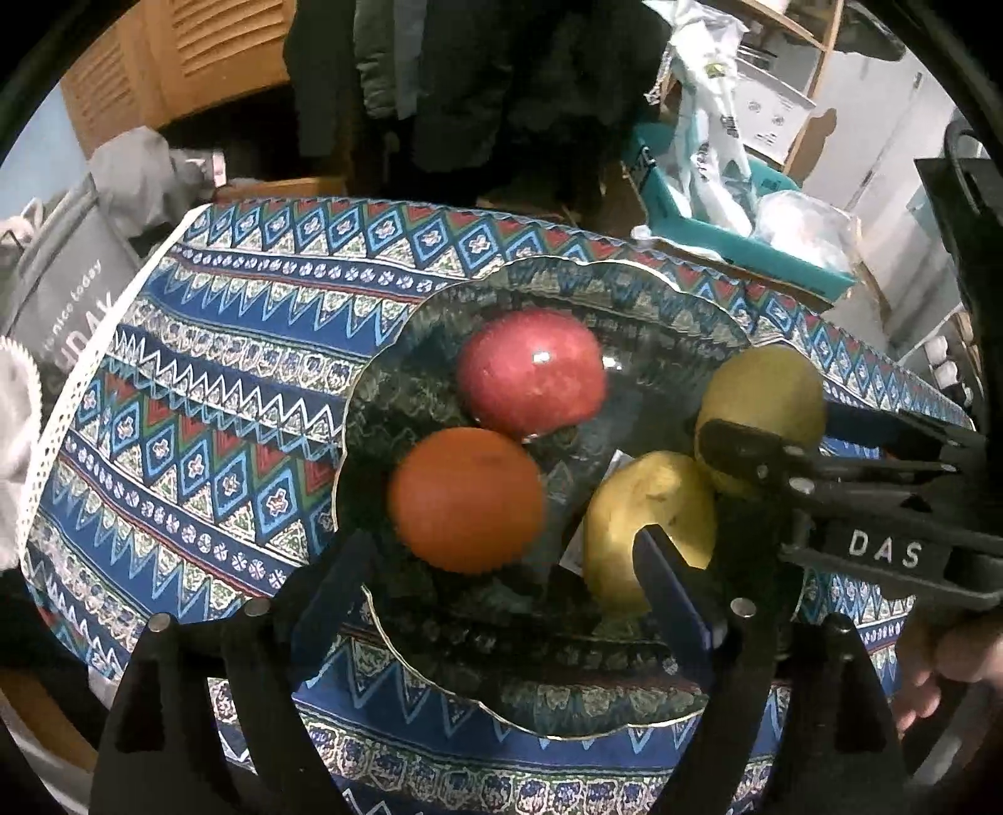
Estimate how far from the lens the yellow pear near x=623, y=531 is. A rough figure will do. 14 centimetres.
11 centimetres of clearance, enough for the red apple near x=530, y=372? Yes.
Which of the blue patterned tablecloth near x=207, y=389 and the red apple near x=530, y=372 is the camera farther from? The blue patterned tablecloth is deeper.
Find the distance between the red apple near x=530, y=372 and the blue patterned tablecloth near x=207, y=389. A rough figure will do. That's roughly 22 centimetres.
